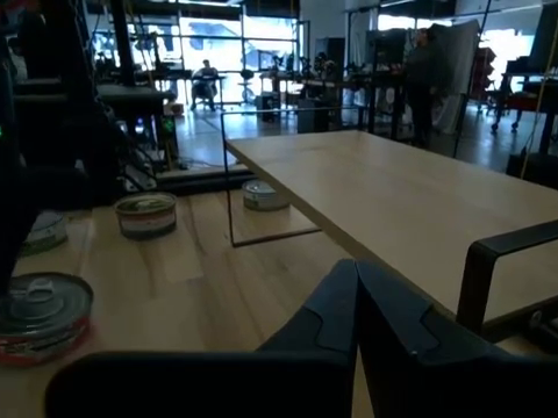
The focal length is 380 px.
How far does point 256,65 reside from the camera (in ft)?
12.16

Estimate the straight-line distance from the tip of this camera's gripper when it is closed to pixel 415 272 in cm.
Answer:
7.8

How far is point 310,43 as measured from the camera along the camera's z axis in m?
3.85

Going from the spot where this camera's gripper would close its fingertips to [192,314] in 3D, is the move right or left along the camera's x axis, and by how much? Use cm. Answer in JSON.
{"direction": "left", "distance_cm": 10.8}

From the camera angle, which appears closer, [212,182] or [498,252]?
[498,252]

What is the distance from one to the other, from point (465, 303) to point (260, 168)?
0.823ft

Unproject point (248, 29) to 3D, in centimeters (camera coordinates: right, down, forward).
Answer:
(-29.0, -173.3, 367.7)

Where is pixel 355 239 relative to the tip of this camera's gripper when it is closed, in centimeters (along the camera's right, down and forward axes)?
(2.1, -0.2, 10.3)

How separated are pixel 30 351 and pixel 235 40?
3.68m

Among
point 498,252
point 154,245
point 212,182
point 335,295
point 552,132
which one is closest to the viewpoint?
point 335,295

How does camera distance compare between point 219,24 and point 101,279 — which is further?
point 219,24

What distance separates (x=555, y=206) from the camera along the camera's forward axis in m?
0.25

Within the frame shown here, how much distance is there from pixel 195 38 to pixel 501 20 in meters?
2.79

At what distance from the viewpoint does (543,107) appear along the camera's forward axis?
2.68 meters

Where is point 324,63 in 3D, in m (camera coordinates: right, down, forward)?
(0.468, -1.469, 3.763)

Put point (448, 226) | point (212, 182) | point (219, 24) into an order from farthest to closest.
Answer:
1. point (219, 24)
2. point (212, 182)
3. point (448, 226)

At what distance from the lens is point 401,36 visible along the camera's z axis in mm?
3097

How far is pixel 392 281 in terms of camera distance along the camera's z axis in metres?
0.09

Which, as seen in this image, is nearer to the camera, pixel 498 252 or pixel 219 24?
pixel 498 252

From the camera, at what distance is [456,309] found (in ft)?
0.48

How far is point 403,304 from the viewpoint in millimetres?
72

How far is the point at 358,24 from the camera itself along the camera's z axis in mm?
3744

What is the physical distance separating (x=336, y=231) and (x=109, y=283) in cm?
32.3

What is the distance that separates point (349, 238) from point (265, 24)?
12.978ft

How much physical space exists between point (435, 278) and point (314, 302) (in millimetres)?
113

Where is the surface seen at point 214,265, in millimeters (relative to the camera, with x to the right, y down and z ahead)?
(-79, 71, 480)

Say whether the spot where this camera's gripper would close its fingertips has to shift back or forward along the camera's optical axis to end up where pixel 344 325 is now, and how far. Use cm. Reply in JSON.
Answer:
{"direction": "back", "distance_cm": 4.2}
